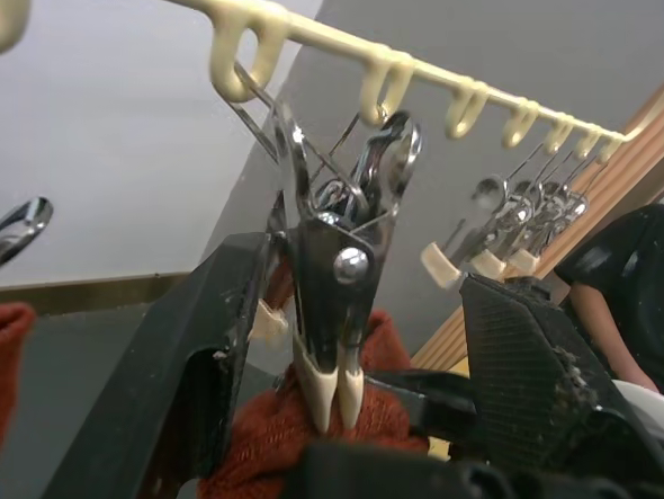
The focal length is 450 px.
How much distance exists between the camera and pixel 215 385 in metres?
0.07

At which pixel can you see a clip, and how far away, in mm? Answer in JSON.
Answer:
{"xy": [338, 301], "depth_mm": 84}

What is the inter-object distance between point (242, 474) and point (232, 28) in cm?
9.6

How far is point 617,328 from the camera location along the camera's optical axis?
1003 mm

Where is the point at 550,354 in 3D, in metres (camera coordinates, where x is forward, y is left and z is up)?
(0.072, -0.036, -0.017)

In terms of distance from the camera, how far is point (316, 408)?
0.309 feet

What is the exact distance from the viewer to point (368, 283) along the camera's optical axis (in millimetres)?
86

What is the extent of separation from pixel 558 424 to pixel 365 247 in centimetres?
4.6

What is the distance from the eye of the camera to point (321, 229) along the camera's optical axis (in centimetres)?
8.2

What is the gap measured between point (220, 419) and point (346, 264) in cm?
3.4

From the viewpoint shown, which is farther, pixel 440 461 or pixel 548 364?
pixel 548 364

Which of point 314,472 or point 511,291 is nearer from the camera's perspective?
point 314,472

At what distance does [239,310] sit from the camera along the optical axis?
0.231 ft

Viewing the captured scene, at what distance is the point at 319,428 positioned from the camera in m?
0.09

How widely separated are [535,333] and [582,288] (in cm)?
110.2

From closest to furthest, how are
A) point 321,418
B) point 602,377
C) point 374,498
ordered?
point 374,498 < point 602,377 < point 321,418

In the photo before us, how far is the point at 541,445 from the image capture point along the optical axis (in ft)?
0.22

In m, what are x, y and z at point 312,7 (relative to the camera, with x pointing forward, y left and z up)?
(0.799, 0.036, 0.441)
